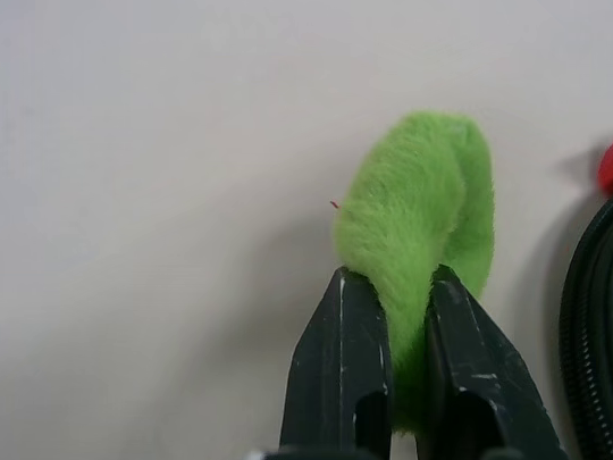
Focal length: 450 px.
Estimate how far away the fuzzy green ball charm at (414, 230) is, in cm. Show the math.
Actual size ≈ 6.1 cm
Edges: (414, 113), (414, 432)
Size in the image = 432 - 113 = 319 px
Distance = focal length * actual size / size in the image = 450 * 6.1 / 319 = 8.6 cm
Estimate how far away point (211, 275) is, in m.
0.14
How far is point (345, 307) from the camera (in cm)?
7.3
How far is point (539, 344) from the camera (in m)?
0.13
